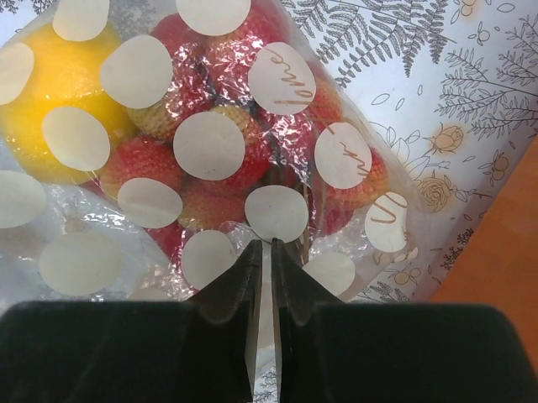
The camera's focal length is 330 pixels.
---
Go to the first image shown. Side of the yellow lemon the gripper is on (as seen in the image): right
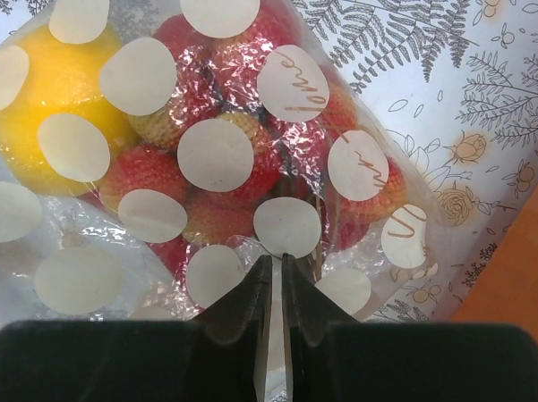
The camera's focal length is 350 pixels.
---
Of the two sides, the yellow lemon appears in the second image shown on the left.
